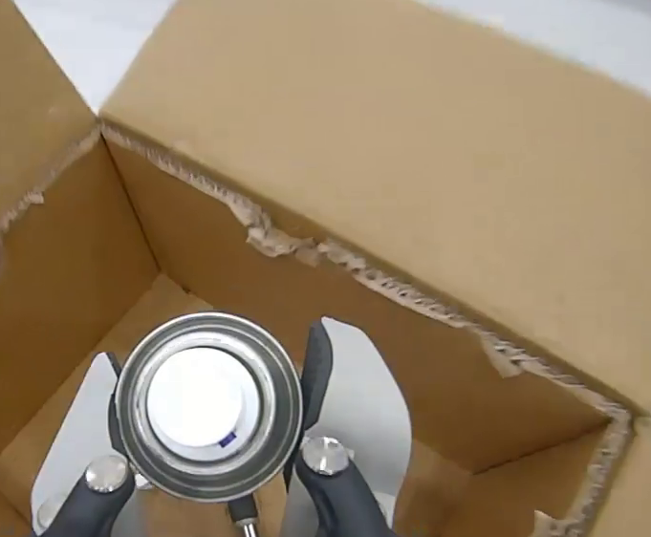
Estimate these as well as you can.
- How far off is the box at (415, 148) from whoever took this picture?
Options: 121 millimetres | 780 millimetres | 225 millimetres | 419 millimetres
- 225 millimetres
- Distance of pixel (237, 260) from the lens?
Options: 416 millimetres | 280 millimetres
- 280 millimetres
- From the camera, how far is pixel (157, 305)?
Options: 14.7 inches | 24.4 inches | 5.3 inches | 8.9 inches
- 14.7 inches
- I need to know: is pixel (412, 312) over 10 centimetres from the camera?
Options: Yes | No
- Yes
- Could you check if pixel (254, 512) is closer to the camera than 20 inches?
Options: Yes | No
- Yes
